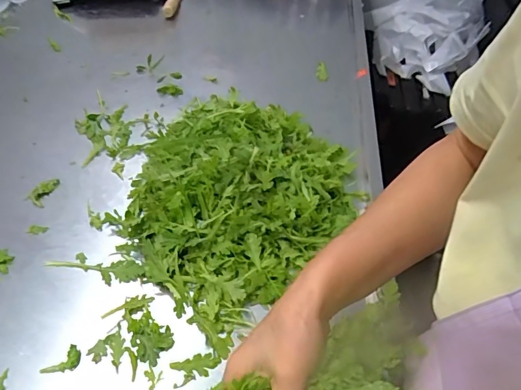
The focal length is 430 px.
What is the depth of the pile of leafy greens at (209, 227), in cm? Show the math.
Opposite edges: (303, 118), (176, 315)
Physical size ≈ 30.0 cm
Size in pixels = √((303 - 176)² + (315 - 118)²) = 234 px
Distance from the camera = focal length × physical size / size in pixels = 430 × 30.0 / 234 = 55.1 cm
